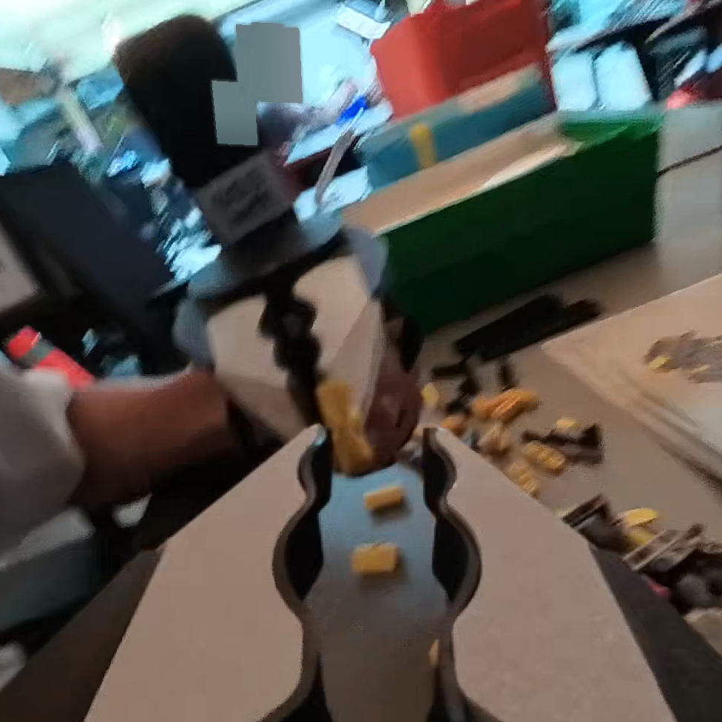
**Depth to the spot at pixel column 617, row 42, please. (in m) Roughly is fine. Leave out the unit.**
1.57

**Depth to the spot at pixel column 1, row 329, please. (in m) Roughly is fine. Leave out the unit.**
0.66

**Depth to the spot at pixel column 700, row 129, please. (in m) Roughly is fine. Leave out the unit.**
0.89

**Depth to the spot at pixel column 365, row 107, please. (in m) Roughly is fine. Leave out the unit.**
4.02

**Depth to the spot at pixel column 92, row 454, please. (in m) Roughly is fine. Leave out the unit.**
0.44

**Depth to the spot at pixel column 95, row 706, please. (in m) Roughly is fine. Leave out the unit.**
0.06

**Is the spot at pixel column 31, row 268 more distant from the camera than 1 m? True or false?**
False.

